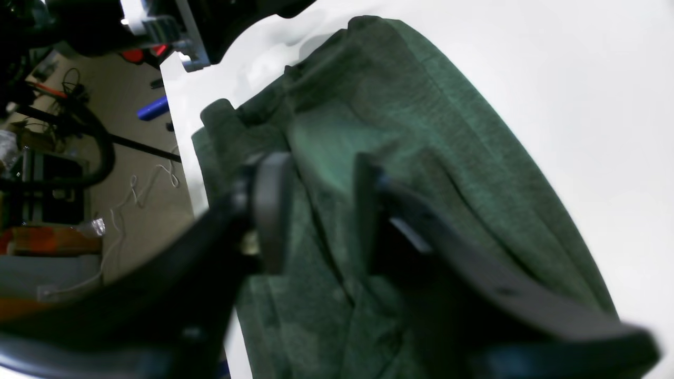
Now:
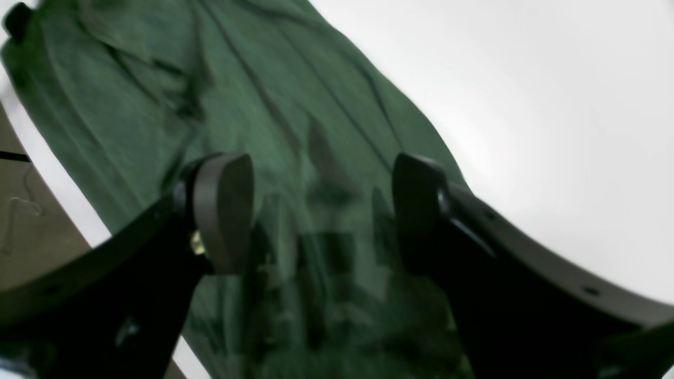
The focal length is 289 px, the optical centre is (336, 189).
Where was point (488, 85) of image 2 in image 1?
out of view
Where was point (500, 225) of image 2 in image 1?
on the gripper
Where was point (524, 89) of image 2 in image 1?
out of view
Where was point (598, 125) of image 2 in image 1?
out of view
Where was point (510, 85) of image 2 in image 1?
out of view
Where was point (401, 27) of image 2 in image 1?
out of view
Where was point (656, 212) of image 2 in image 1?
out of view
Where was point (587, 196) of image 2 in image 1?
out of view
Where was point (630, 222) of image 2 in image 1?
out of view
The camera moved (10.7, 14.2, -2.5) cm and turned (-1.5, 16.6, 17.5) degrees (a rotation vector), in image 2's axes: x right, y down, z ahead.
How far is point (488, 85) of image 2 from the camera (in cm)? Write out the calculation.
Same point in image 1: out of view, so can't triangulate
Depth by eye ≈ 16.7 cm
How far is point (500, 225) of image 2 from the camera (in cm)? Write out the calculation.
Same point in image 1: it moves with the camera, so can't triangulate
Depth by eye ≈ 7.2 cm
